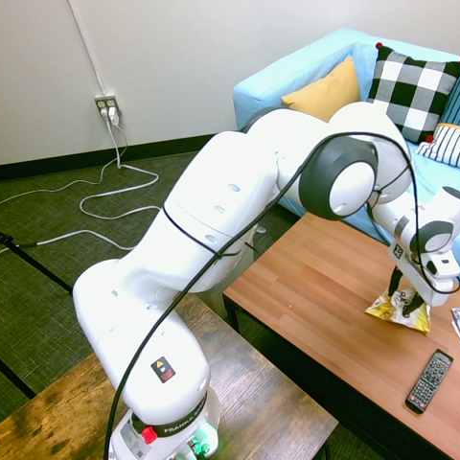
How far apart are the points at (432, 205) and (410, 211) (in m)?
0.047
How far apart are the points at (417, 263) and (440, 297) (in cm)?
9.2
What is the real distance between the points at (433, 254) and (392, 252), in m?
0.155
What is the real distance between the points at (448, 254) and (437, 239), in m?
0.123
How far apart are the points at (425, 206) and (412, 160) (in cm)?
22.4
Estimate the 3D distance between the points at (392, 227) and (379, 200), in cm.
20.9
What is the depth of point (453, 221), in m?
0.779
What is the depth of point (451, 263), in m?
0.838
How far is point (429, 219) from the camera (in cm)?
74.3
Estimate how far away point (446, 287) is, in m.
0.831
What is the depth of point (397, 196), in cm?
59.7
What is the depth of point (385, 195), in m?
0.584
